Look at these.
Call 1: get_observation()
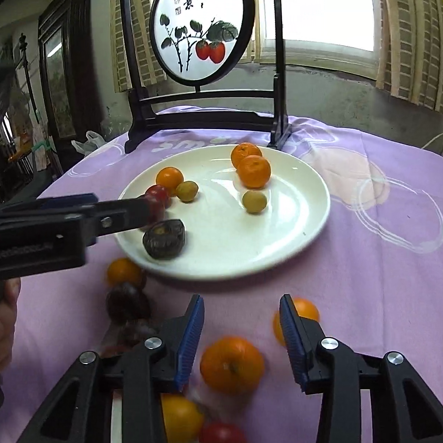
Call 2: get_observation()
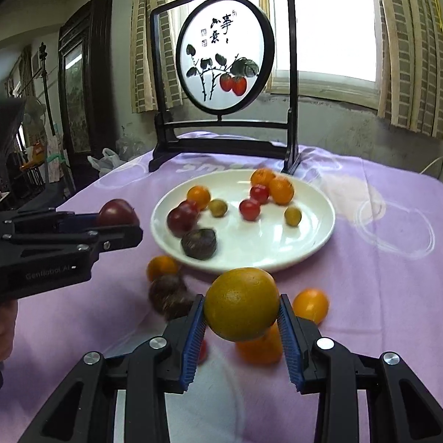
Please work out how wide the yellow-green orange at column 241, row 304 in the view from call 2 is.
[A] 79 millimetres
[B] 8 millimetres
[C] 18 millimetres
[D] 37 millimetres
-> D
